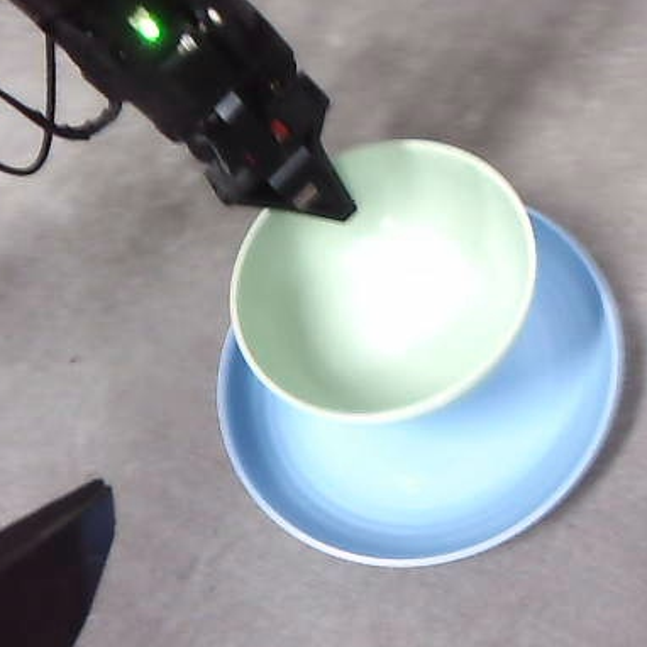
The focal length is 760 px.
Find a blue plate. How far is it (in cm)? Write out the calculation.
Pixel: (437, 486)
Endpoints: (247, 485), (621, 335)
Span in the image = √((621 − 247)² + (485 − 335)²) = 403 px
Actual span ≈ 18.9 cm
Depth = focal length × actual span ÷ span in the image = 760 × 18.9 ÷ 403 = 35.6 cm
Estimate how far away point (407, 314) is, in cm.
38.8
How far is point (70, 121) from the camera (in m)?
0.545
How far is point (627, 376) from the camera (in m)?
0.372
